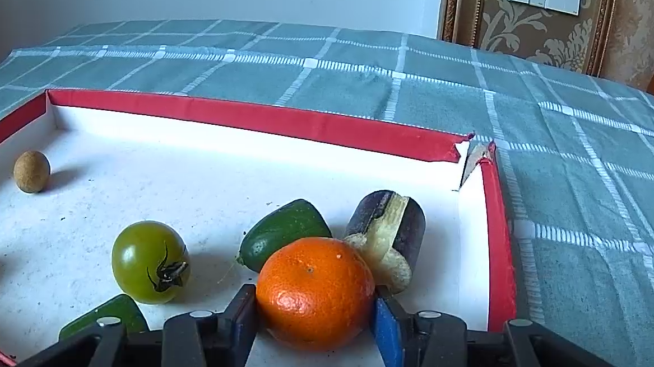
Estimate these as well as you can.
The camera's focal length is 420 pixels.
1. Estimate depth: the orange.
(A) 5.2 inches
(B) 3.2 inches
(A)
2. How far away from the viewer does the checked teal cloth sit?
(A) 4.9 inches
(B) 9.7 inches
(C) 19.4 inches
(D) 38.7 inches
(B)
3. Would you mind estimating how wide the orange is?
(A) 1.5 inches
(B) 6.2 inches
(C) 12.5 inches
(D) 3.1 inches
(A)
